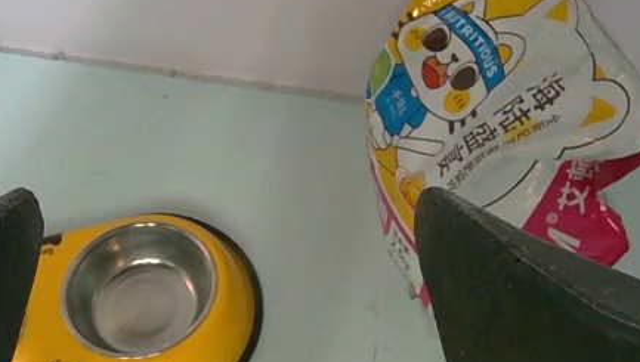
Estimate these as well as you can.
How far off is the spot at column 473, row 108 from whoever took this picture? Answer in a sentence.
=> The spot at column 473, row 108 has a depth from the camera of 51.1 cm.
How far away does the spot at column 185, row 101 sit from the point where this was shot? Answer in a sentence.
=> The distance between the lens and the spot at column 185, row 101 is 78.1 cm.
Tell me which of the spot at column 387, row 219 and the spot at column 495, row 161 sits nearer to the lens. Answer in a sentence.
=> Of the spot at column 495, row 161 and the spot at column 387, row 219, the one nearer the lens is the spot at column 495, row 161.
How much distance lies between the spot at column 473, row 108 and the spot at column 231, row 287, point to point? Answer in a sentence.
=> The segment joining the spot at column 473, row 108 and the spot at column 231, row 287 has a length of 25.4 cm.
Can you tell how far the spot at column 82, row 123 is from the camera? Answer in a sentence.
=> Judging by eye, the spot at column 82, row 123 is 75.4 cm from the camera.
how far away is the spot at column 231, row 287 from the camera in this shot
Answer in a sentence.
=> The distance between the lens and the spot at column 231, row 287 is 56.9 cm.
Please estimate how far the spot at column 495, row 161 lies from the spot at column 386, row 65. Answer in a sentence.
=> The distance of the spot at column 495, row 161 from the spot at column 386, row 65 is about 16.6 cm.
